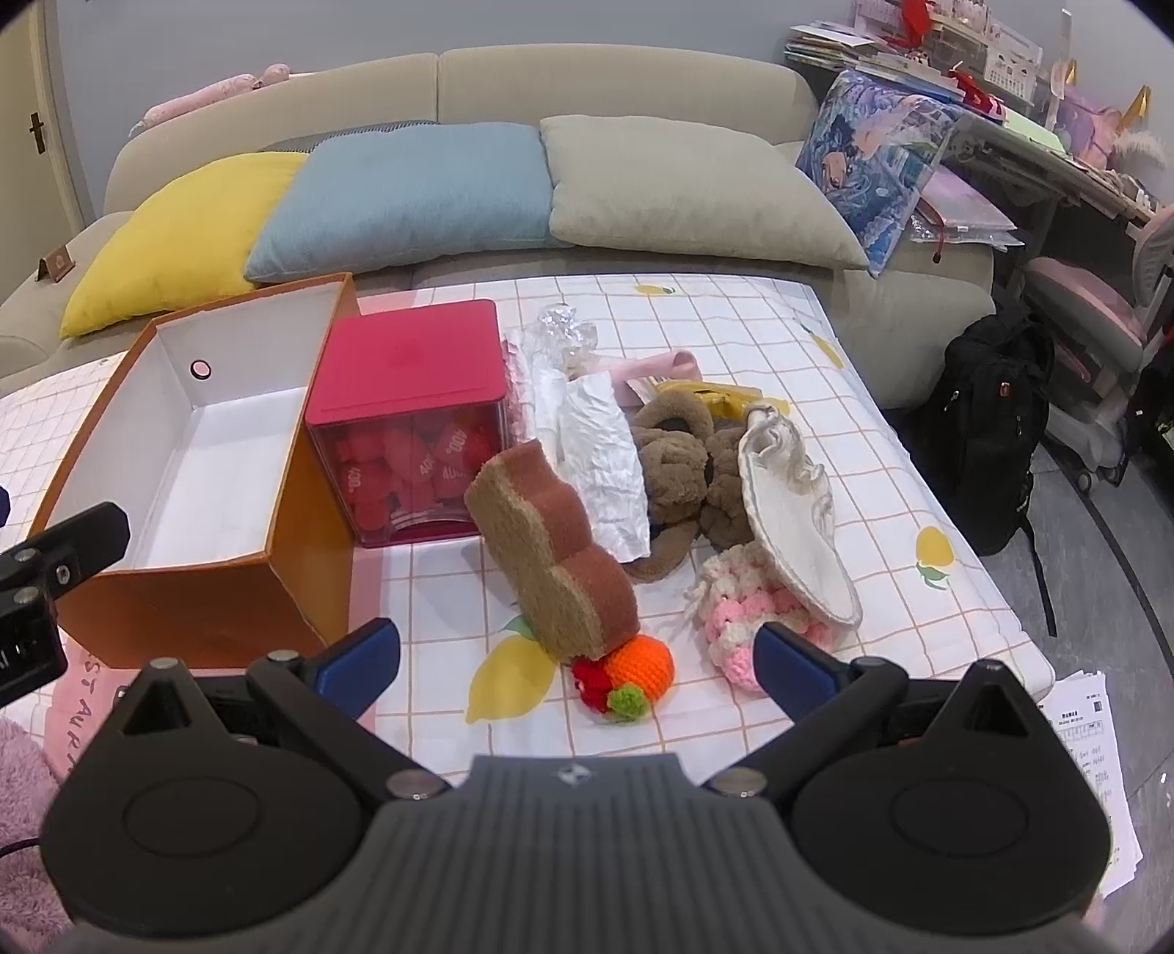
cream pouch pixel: <793, 522>
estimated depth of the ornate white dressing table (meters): not in view
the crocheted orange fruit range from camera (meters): 0.282
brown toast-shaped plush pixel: <551, 544>
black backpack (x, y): <999, 434>
